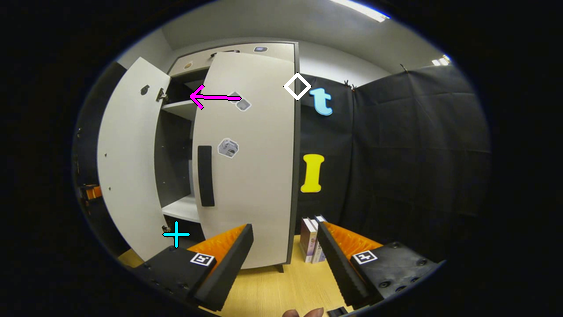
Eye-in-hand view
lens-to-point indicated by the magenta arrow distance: 545mm
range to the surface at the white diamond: 362mm
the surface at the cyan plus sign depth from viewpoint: 405mm
